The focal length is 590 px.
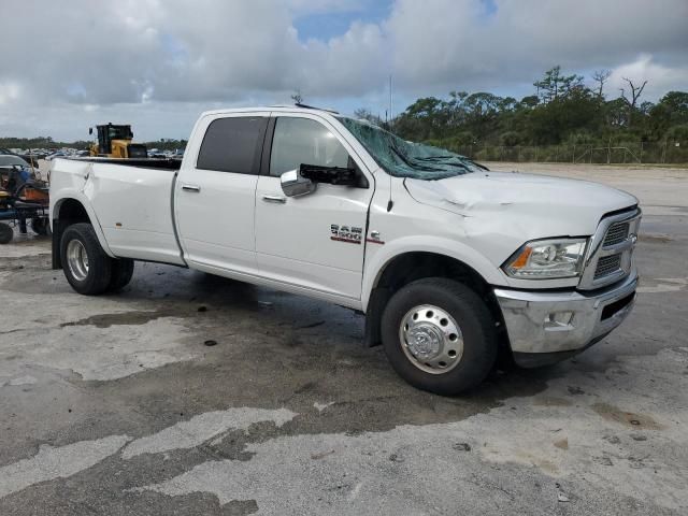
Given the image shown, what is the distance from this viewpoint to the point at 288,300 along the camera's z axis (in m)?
6.40

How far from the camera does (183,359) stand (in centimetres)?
456

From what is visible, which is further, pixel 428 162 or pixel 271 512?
pixel 428 162

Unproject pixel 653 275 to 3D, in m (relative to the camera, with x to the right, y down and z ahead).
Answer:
(4.01, 0.23, 7.61)

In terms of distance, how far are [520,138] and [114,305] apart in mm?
67839

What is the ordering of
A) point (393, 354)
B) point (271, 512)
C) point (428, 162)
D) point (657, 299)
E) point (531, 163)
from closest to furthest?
1. point (271, 512)
2. point (393, 354)
3. point (428, 162)
4. point (657, 299)
5. point (531, 163)

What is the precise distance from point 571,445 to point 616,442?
0.91 feet

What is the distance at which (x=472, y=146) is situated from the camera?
64.2 metres

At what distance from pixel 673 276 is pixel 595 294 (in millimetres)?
4758

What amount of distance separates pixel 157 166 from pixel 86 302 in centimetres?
172

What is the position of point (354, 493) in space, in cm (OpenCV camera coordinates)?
(5, 115, 286)

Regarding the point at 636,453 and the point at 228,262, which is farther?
the point at 228,262

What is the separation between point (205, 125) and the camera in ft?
17.5

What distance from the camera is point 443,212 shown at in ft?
12.3

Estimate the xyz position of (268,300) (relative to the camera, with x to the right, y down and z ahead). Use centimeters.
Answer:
(-83, 46, 641)

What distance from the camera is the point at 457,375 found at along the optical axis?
377 centimetres

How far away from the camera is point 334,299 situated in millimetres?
4434

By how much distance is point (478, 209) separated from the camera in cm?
367

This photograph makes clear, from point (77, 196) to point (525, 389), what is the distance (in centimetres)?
477

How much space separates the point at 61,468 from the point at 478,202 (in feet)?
9.23

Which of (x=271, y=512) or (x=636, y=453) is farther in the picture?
(x=636, y=453)

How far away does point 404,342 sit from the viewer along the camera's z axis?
3.97 meters

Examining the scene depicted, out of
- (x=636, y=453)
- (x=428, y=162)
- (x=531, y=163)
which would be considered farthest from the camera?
(x=531, y=163)
